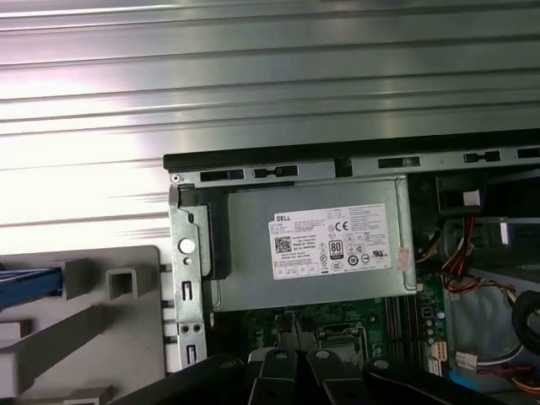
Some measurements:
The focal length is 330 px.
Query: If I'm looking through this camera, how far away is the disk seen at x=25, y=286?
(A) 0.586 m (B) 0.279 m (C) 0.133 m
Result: (B) 0.279 m
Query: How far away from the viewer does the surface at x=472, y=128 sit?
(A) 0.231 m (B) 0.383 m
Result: (B) 0.383 m
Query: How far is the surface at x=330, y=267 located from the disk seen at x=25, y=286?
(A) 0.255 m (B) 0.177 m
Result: (A) 0.255 m
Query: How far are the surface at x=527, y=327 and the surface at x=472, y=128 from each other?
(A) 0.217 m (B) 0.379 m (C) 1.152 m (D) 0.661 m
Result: (A) 0.217 m
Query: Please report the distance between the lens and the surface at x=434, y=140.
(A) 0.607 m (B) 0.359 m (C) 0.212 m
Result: (C) 0.212 m
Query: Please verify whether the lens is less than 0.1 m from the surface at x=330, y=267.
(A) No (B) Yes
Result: (A) No
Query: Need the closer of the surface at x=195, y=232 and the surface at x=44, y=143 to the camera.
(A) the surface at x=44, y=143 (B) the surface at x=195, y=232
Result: (B) the surface at x=195, y=232
